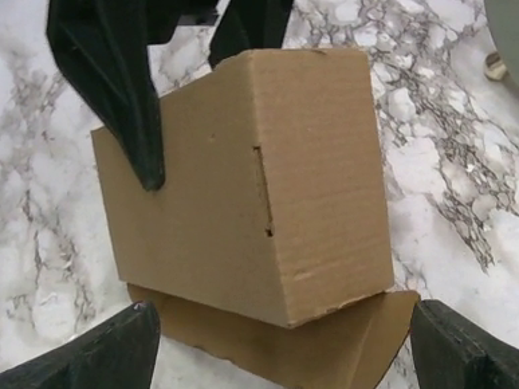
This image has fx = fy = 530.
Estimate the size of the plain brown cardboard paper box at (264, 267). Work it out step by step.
Real size: about 13.1 cm
Opposite edges: (221, 64), (290, 387)
Size in pixels = sqrt((290 - 221)^2 + (387 - 64)^2) = 330 px
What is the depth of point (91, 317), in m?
0.336
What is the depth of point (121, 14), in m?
0.199
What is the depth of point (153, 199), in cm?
24.9
